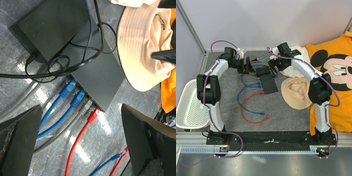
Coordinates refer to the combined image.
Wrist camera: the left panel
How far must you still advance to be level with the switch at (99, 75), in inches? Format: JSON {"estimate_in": 4.7}
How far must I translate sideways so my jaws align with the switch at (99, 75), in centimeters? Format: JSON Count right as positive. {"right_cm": 3.4}
